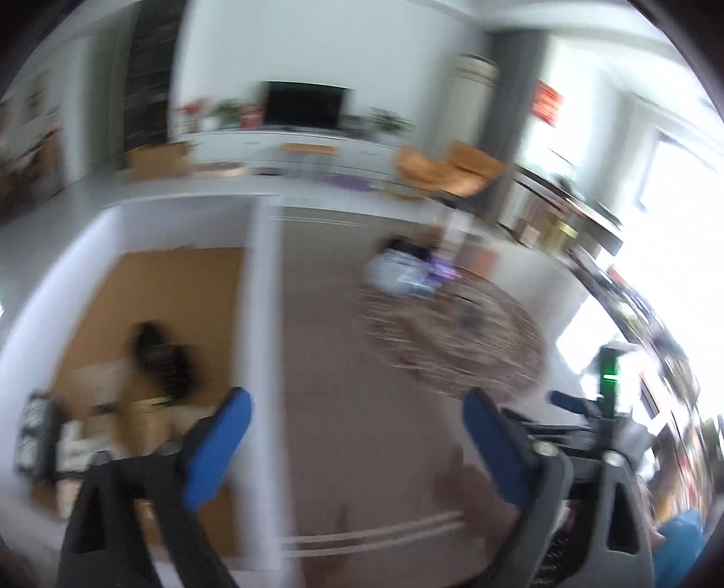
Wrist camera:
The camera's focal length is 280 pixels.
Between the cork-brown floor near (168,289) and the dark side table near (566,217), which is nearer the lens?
the cork-brown floor
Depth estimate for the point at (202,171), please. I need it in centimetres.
213.6 centimetres
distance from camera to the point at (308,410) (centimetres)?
27.7 centimetres
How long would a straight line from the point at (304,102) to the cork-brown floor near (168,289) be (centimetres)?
285.5 centimetres
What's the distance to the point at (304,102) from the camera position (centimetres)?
224.3 centimetres
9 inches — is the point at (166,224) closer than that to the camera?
no
